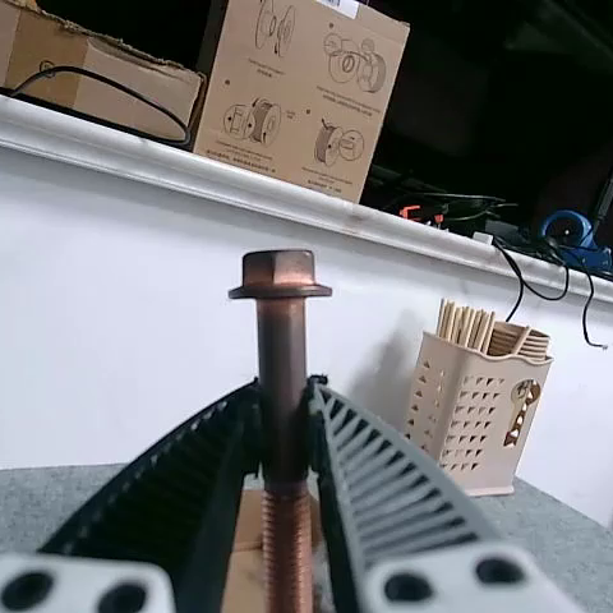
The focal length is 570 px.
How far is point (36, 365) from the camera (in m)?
0.464
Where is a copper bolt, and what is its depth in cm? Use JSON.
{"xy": [277, 277], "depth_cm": 11.2}
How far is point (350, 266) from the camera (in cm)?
63.2
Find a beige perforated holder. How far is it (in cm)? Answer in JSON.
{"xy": [473, 401], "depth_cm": 60.7}
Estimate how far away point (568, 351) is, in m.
0.924
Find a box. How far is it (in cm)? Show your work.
Location: (305, 69)
Edges: (200, 56), (384, 109)
Size in the image = sqrt((384 - 200)^2 + (109 - 56)^2) = 191 px
Physical size: about 20.8 cm
Depth = focal length * physical size / size in the image = 570 * 20.8 / 191 = 62.1 cm
